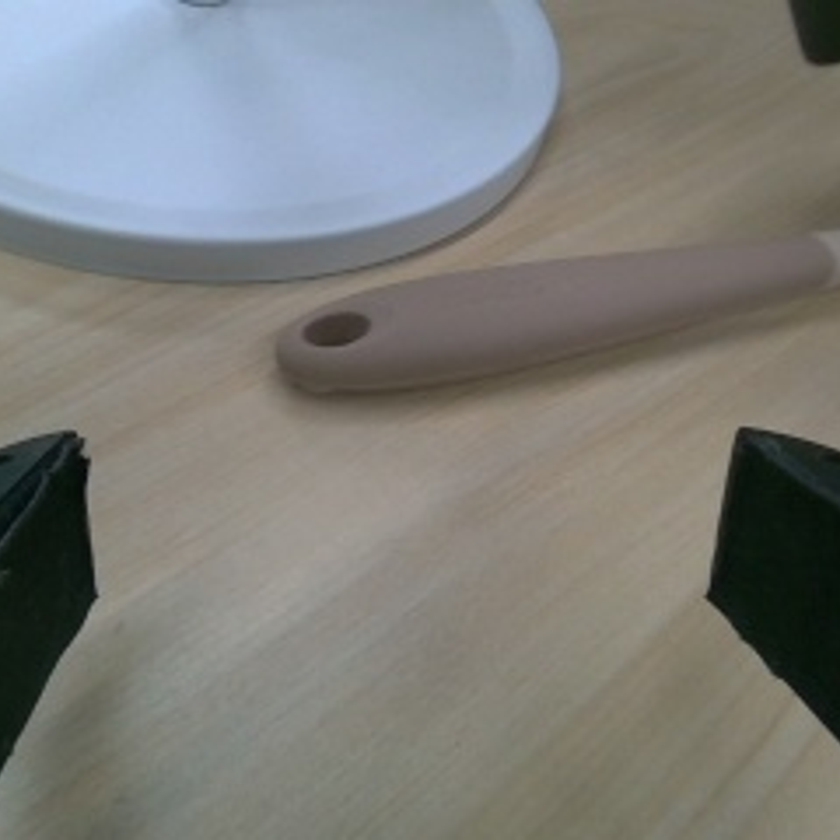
Q: How much is the width of the pale handle? No need to be exact. Reply in plain English.
A: To fit around the pale handle, the fingers should spread 2 cm.
